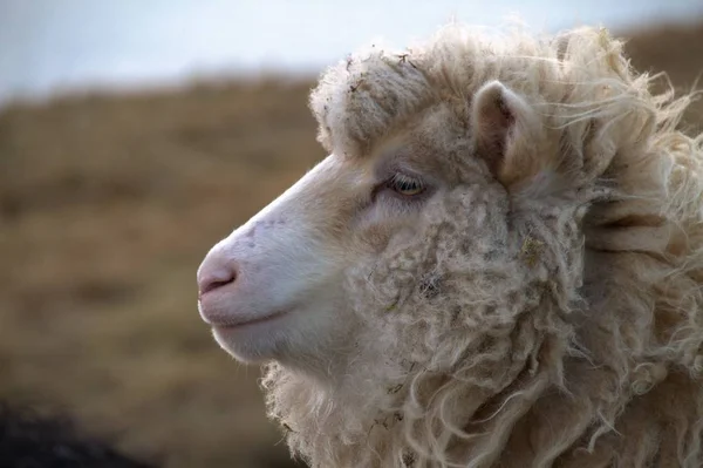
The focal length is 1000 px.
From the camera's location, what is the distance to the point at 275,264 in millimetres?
2760

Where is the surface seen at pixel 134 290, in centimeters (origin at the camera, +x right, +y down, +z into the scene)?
(-233, 60, 1071)

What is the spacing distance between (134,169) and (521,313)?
1183 centimetres

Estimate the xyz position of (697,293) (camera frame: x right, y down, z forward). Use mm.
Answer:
(917, 158, 2643)

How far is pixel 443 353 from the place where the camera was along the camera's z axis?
266cm

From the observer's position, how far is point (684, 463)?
250 cm

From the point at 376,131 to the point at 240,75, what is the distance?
14273 millimetres

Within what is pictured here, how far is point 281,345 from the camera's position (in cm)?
282

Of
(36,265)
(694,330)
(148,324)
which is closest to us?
(694,330)

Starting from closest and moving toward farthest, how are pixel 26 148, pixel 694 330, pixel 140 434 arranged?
pixel 694 330 < pixel 140 434 < pixel 26 148

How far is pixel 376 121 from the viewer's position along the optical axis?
111 inches

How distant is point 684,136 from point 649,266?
50cm

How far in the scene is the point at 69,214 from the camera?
12984mm

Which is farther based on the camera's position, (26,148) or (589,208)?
(26,148)

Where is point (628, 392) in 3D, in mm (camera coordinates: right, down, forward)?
(719, 411, 2592)

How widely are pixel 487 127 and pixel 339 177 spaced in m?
0.47

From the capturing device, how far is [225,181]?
13.1 metres

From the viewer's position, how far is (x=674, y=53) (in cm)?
1288

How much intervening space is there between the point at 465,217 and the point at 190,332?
7.03 metres

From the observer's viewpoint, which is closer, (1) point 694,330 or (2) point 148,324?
(1) point 694,330

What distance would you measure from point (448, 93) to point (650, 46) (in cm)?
1102

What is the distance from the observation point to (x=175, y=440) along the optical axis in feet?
23.8

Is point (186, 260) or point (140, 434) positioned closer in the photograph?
point (140, 434)
